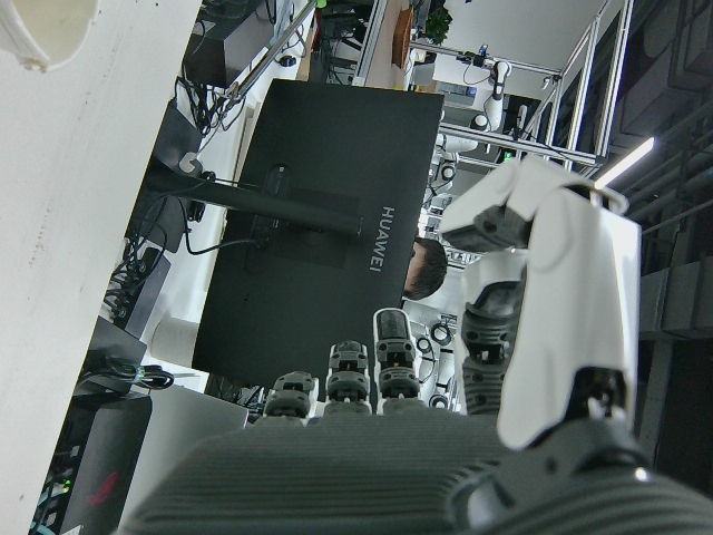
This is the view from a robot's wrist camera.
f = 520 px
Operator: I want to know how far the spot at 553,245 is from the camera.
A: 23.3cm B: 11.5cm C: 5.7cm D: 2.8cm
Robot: B
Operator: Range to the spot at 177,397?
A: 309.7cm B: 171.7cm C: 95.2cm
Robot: C
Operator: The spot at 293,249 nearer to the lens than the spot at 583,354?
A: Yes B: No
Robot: B
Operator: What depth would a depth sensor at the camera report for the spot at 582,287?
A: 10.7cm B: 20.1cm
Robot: A
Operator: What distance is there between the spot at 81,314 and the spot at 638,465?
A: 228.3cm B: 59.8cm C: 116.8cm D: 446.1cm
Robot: B
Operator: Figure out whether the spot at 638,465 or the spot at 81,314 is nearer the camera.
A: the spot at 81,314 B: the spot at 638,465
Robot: B
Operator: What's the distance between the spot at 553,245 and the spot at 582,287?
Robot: 1.2cm
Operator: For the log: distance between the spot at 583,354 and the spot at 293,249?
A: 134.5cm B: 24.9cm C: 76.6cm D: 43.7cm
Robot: C
